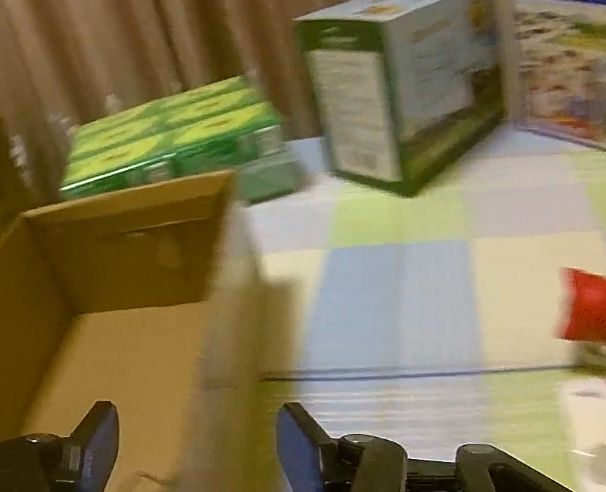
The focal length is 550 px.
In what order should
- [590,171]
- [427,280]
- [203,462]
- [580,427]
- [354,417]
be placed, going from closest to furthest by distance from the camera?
[203,462] < [580,427] < [354,417] < [427,280] < [590,171]

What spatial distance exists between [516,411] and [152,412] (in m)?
0.277

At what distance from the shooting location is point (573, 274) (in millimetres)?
362

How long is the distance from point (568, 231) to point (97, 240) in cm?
46.1

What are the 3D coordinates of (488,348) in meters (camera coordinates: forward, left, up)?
(0.409, -0.148, -0.077)

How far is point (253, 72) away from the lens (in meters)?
1.546

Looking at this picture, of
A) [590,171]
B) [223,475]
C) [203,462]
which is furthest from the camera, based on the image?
[590,171]

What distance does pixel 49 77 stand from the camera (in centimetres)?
160.0

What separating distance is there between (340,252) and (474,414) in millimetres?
236

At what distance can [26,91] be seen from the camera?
1.631m

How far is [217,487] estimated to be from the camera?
0.262 m

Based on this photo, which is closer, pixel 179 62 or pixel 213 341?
pixel 213 341

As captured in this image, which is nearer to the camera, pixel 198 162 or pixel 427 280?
pixel 427 280

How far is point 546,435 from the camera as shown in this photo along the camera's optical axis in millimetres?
333

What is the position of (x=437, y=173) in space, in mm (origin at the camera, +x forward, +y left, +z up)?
(641, -162, 86)

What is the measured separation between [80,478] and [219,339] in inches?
8.57

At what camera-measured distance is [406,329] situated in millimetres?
445

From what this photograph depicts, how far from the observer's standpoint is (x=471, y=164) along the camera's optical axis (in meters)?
0.658

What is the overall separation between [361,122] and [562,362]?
1.115ft

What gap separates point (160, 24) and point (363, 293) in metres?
1.293

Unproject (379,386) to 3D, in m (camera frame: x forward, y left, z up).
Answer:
(0.399, -0.059, -0.104)

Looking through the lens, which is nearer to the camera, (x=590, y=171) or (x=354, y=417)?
(x=354, y=417)

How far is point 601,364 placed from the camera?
0.363m
